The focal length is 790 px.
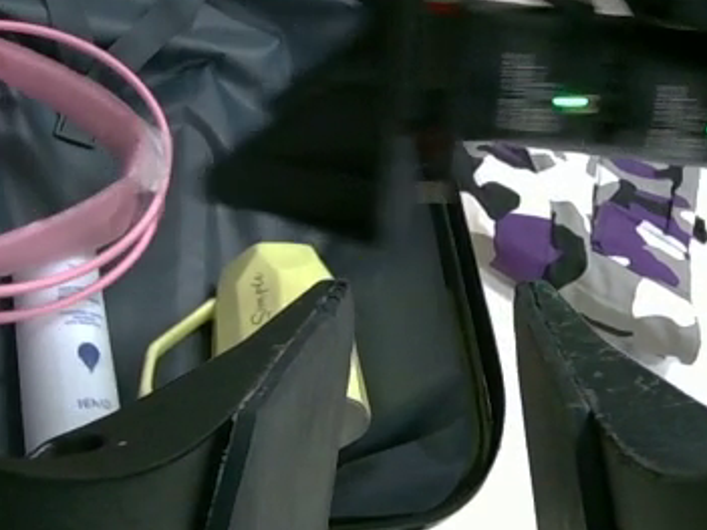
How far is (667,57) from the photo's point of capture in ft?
0.89

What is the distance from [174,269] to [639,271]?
360 mm

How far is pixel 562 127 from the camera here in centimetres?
28.8

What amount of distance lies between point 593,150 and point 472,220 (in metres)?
0.30

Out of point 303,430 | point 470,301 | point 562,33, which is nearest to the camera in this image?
point 303,430

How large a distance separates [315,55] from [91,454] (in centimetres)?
56.0

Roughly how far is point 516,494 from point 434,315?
14.8 centimetres

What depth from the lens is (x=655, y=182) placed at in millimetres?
707

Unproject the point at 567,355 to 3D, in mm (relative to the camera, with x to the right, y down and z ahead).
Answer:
(27, 12, 100)

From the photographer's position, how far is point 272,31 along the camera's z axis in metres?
0.59

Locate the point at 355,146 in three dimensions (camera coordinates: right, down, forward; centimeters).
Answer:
(0.1, -4.2, 28.0)

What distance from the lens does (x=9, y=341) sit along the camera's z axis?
0.44 m

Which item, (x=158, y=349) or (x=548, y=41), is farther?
(x=158, y=349)

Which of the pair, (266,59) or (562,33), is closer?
(562,33)

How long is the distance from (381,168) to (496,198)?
13.70 inches

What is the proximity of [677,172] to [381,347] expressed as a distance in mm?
398

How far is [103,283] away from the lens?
430mm

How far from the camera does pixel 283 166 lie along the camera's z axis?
293 mm

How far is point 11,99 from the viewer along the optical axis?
1.672ft

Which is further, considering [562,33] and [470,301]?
[470,301]

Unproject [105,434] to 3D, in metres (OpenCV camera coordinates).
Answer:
(-0.024, 0.016, 0.082)

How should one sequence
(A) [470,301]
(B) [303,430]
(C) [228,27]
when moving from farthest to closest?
(C) [228,27], (A) [470,301], (B) [303,430]

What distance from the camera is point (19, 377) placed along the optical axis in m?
0.42
